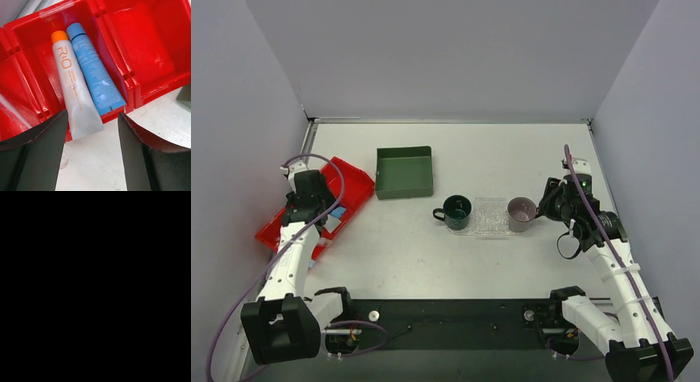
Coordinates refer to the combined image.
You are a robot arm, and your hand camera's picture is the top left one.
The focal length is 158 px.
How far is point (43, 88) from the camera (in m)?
0.206
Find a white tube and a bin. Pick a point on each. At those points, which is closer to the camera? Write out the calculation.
White tube: at (72, 83), depth ≈ 22.9 cm
Bin: at (158, 47), depth ≈ 28.4 cm
Comparison: 22.9 < 28.4
Answer: white tube
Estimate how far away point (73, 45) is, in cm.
24.4
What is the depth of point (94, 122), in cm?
22.6
